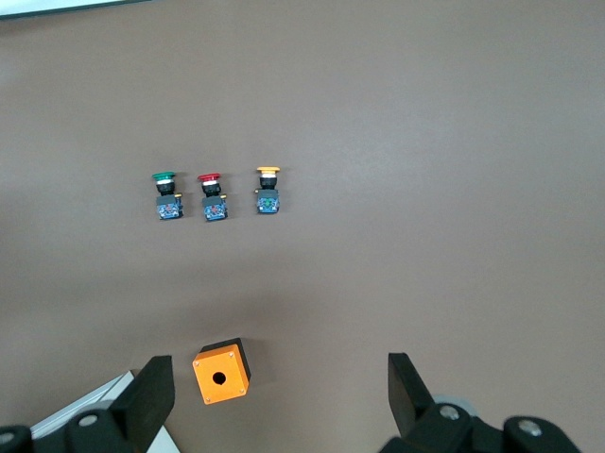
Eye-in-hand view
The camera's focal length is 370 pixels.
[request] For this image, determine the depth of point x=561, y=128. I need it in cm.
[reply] about 63.0 centimetres
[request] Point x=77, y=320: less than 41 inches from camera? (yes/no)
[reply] yes
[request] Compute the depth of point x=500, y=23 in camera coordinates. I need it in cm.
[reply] about 61.5 centimetres
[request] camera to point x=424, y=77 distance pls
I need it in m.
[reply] about 0.623 metres
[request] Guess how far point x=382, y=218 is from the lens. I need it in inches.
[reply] about 25.3 inches
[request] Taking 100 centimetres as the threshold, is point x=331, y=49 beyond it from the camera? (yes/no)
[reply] no
